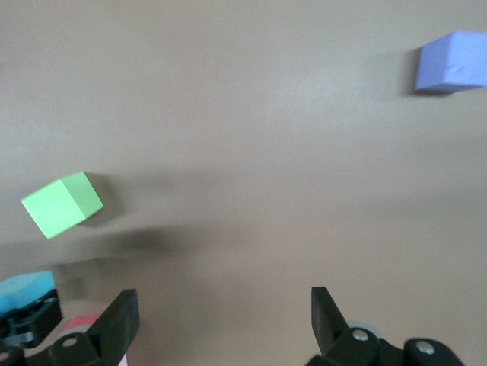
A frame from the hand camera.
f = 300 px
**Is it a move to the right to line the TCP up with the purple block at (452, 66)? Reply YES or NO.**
YES

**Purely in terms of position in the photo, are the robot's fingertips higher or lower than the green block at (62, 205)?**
lower

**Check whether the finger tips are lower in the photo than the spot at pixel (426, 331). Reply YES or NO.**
NO

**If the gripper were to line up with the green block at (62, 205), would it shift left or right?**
left

